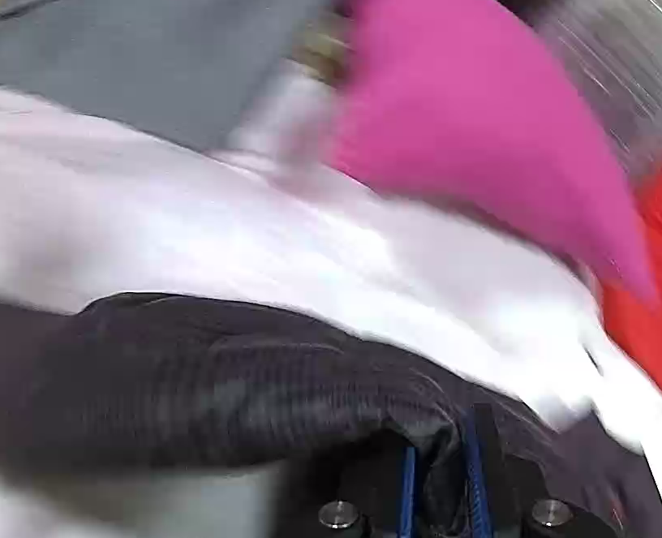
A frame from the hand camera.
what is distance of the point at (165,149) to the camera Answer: 0.396 meters.
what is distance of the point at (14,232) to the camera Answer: 0.266 meters.
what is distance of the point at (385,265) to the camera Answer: 0.460 meters.
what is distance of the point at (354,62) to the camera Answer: 0.430 meters.
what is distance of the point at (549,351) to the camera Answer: 0.511 meters.
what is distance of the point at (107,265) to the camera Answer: 0.286 meters.
